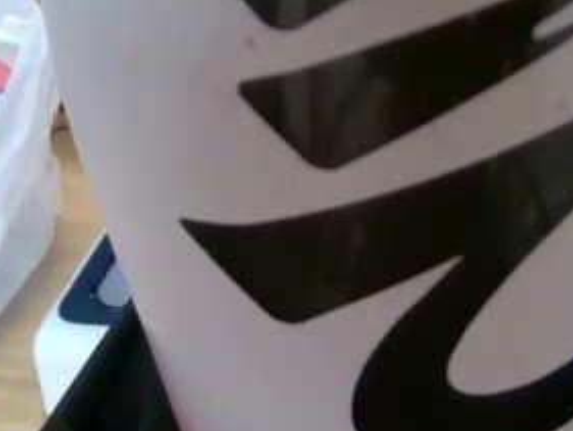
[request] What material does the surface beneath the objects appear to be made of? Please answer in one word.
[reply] Wood
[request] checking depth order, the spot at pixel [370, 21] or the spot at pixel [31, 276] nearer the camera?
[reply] the spot at pixel [370, 21]
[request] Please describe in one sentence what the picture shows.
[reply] The picture shows a close view of a pale, rounded object bearing bold black markings, with a translucent plastic bag and a white-and-navy item partly visible on the left.
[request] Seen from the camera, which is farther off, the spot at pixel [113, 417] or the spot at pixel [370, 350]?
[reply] the spot at pixel [113, 417]
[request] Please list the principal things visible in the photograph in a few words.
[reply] White object with black markings, translucent plastic bag, white-and-navy object
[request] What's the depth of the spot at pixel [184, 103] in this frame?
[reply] roughly 5.2 cm
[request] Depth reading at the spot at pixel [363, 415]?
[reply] roughly 6.3 cm
